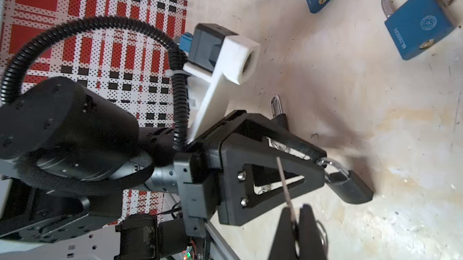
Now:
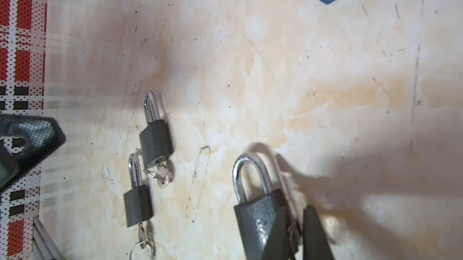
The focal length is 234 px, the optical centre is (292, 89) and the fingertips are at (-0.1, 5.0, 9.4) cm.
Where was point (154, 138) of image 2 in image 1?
[280, 125]
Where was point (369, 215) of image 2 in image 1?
[424, 183]
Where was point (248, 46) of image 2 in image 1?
[351, 75]
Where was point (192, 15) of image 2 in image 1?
[310, 49]
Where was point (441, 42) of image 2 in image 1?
out of view
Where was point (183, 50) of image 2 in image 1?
[302, 71]
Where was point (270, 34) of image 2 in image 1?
[367, 70]
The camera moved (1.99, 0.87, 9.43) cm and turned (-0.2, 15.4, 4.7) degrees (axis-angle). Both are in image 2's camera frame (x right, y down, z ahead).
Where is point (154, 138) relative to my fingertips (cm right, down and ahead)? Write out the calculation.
In image 1: (280, 125)
Lens distortion: small
Without the rotation = (280, 125) rotated by (0.2, -15.4, -4.7) degrees = (218, 130)
Disparity in x = 218 - 154 = 64 px
Pixels from centre = 218 - 292 = -74 px
Depth = (focal length * move right - pixels from centre * move ahead) / disparity = (234 * 1.99 - (-74) * 9.43) / 64 = (465.66 - (-697.82)) / 64 = 1163.48 / 64 = 18.2 cm
Right of the camera ~ -10.8 cm
Down from the camera ~ 3.5 cm
Offset = (right, down, depth) - fingertips = (-10.8, 3.5, 18.2) - (-0.1, 5.0, 9.4) = (-10.7, -1.5, 8.8) cm
Between the fingers? no
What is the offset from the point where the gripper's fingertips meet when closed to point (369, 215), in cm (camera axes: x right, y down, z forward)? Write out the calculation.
In image 1: (424, 183)
Lens distortion: small
Without the rotation = (424, 183) rotated by (0.2, -15.4, -4.7) degrees = (357, 165)
Disparity in y = 165 - 215 = -50 px
Pixels from centre = 165 - 89 = 76 px
Depth = (focal length * move down - pixels from centre * move ahead) / disparity = (234 * 0.87 - 76 * 9.43) / (-50) = (203.58 - 716.68) / (-50) = -513.1 / (-50) = 10.3 cm
Right of the camera ~ 3.4 cm
Down from the camera ~ 5.2 cm
Offset = (right, down, depth) - fingertips = (3.4, 5.2, 10.3) - (-0.1, 5.0, 9.4) = (3.5, 0.2, 0.9) cm
Between the fingers? maybe
